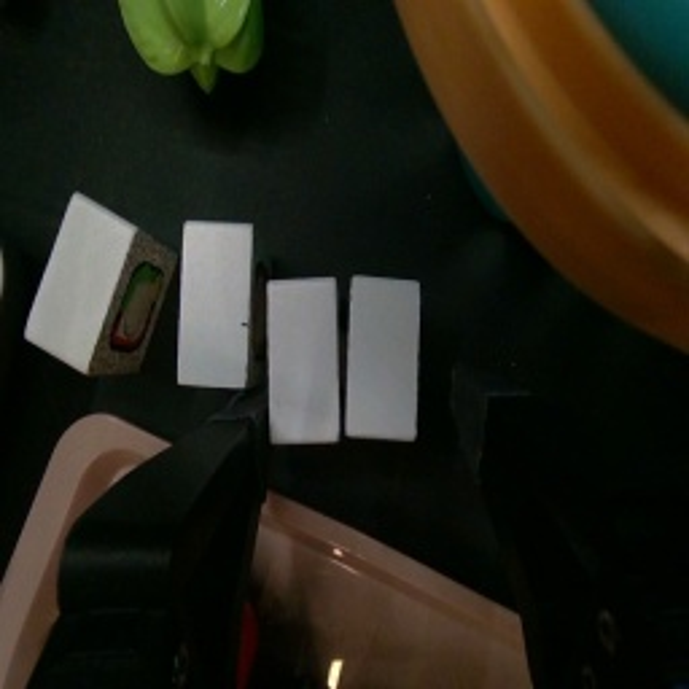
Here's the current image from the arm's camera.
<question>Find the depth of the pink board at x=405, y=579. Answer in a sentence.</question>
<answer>It's roughly 15.9 cm from the lens.</answer>
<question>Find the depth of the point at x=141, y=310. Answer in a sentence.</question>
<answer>The depth is 16.2 cm.</answer>
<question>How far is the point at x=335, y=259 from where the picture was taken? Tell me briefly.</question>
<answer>Roughly 17.6 cm.</answer>
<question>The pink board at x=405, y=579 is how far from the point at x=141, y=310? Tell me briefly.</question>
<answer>12.7 cm</answer>
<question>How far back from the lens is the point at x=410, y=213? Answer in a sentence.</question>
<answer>The camera is 17.6 cm from the point at x=410, y=213.</answer>
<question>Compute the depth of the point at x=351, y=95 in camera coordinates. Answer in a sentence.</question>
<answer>The camera is 17.9 cm from the point at x=351, y=95.</answer>
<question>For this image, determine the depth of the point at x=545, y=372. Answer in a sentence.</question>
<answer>Its depth is about 17.2 cm.</answer>
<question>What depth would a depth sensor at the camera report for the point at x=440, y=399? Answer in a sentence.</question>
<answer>I'd estimate 17.3 cm.</answer>
